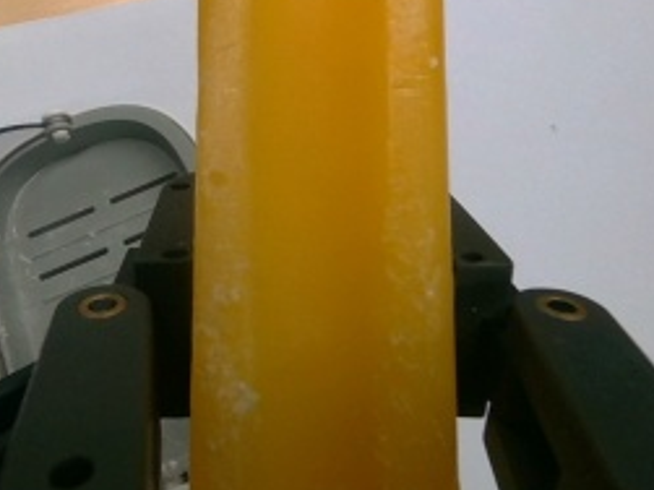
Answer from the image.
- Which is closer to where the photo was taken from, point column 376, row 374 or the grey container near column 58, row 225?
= point column 376, row 374
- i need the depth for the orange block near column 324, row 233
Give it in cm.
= 7.2
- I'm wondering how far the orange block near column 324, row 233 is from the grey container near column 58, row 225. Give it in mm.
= 152
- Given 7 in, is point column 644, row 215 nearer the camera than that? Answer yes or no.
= No.
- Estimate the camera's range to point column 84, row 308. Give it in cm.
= 7.5
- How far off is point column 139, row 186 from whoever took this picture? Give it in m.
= 0.195
